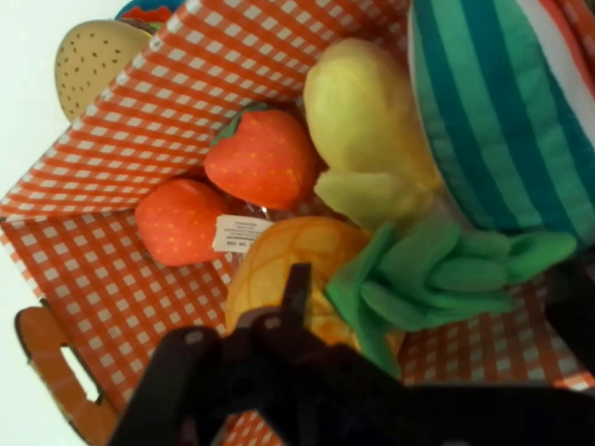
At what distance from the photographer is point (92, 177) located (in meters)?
0.236

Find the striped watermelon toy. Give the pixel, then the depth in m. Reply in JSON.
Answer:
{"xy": [511, 118], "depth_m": 0.130}

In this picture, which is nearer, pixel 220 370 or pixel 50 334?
pixel 220 370

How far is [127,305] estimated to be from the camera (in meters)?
0.263

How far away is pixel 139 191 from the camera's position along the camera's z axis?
0.882 feet

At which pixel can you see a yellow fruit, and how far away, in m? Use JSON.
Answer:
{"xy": [367, 111], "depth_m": 0.180}

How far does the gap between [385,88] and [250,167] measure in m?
0.075

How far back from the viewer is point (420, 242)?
0.154m

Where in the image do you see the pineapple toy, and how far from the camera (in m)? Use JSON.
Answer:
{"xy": [292, 247], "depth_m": 0.190}

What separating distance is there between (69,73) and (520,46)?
20.5 centimetres

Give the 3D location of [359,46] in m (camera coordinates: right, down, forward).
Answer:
(0.025, -0.072, 0.184)

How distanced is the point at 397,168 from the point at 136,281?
17.0cm

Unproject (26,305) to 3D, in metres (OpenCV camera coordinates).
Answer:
(-0.231, 0.071, 0.414)

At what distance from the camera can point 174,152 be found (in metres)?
0.245

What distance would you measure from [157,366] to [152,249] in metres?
0.169

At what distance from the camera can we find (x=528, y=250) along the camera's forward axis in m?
0.147

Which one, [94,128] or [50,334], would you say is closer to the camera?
[94,128]

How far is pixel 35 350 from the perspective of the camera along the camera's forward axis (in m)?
0.208

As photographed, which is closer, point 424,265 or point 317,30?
point 424,265

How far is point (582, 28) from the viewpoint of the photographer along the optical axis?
0.406ft
